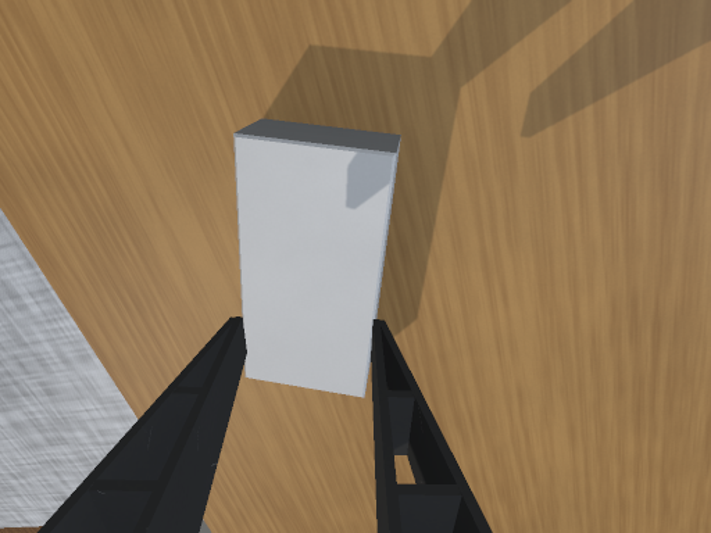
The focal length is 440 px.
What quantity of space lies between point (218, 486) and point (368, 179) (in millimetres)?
205

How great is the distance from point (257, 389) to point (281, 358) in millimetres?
54

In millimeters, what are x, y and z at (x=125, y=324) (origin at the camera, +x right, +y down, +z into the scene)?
(-102, 26, 195)

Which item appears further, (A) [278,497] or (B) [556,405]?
(A) [278,497]

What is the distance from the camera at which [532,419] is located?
0.613 ft

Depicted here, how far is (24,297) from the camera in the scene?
197mm

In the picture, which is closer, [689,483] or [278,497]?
[689,483]

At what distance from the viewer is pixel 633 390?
17.3 centimetres

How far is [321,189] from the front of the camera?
125 millimetres

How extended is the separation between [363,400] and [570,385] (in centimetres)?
8.6

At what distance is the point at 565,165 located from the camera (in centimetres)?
13.7

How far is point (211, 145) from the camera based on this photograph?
15.0 centimetres

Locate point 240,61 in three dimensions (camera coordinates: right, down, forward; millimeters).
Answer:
(-36, -64, 136)

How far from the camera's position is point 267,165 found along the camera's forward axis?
12.4 cm

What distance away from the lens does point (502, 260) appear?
0.155 meters

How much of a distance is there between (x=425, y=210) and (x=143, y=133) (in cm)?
10.1

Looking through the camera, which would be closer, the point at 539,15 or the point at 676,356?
the point at 539,15
